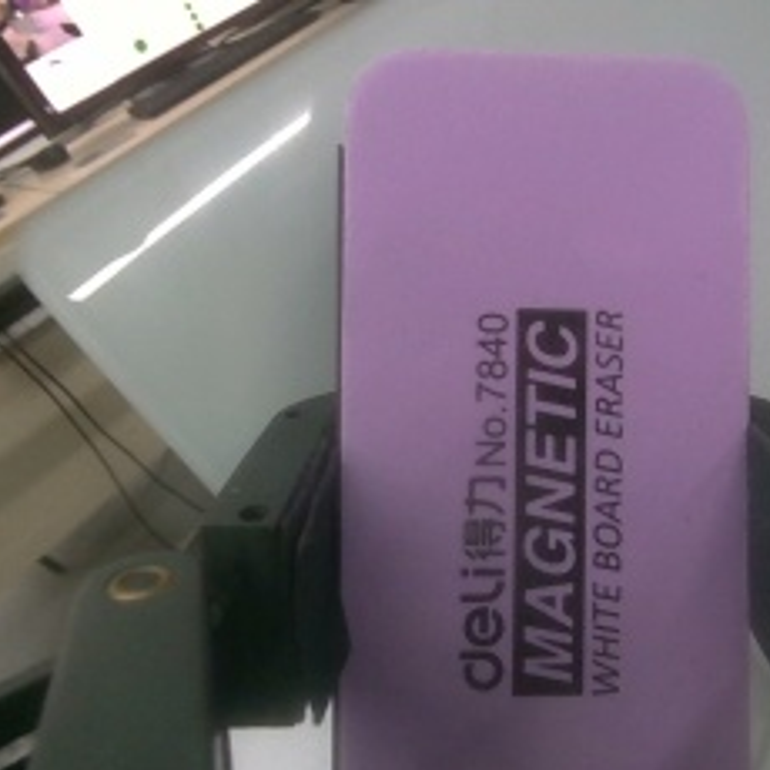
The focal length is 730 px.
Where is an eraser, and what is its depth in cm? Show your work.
Location: (544, 339)
Endpoints: (343, 428), (744, 428)
Size in the image = 744 − 343 = 401 px
Real size ≈ 4.8 cm
Distance = focal length × real size / size in the image = 730 × 4.8 / 401 = 8.7 cm
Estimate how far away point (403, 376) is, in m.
0.085
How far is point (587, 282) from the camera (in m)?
0.086
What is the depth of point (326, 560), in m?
0.080
